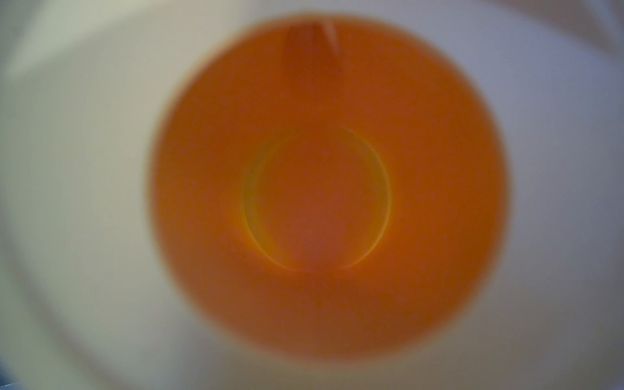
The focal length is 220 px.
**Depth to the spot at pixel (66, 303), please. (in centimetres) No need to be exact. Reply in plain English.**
The distance between the lens and the spot at pixel (66, 303) is 5 centimeters.

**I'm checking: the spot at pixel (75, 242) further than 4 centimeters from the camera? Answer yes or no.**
Yes

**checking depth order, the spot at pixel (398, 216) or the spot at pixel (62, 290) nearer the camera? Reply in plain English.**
Checking the spot at pixel (398, 216) against the spot at pixel (62, 290), the one with less depth is the spot at pixel (62, 290).

